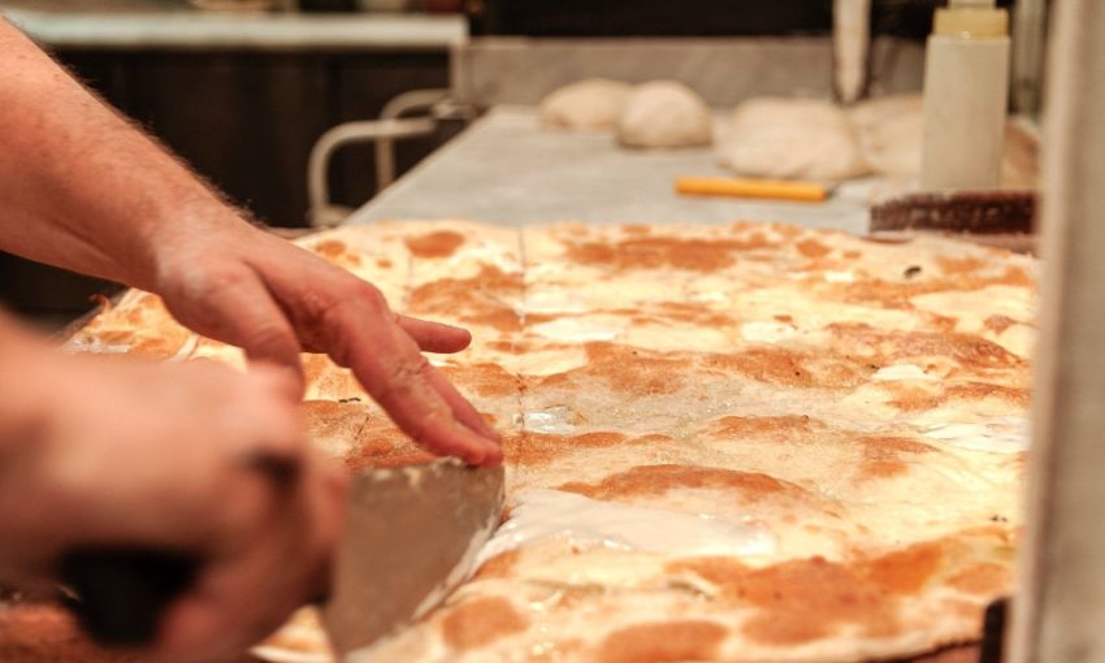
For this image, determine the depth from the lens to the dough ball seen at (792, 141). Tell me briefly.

About 191.1 centimeters.

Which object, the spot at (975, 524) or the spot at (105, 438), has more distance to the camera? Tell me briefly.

The spot at (975, 524) lies farther out.

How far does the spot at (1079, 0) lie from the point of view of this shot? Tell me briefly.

Looks like 80.4 centimeters.

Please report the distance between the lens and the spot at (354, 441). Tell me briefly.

114.6 centimeters.

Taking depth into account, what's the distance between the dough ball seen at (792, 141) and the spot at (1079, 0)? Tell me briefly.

I'd say 110.9 centimeters.

